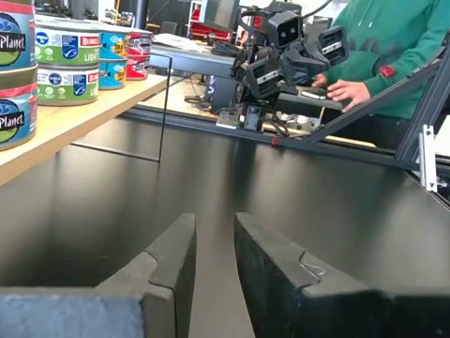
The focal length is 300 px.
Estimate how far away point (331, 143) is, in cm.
77.4
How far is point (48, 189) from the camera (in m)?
0.439
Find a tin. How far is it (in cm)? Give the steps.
Pixel: (67, 84)
Opposite edges: (68, 67), (68, 105)
Size in pixels = 105 - 67 = 38 px
True size ≈ 3.3 cm
Distance = focal length × true size / size in pixels = 300 × 3.3 / 38 = 26.1 cm
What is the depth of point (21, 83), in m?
0.171
